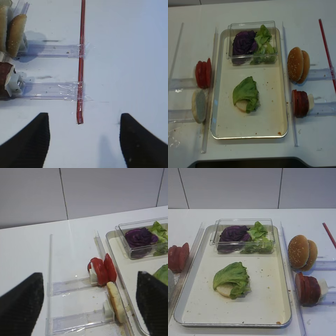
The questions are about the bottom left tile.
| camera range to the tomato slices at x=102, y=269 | 44 centimeters |
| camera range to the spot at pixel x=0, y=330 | 7 centimeters |
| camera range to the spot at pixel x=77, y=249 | 59 centimeters |
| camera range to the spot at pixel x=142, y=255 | 52 centimeters |
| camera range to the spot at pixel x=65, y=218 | 74 centimeters |
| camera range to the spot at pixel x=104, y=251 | 57 centimeters |
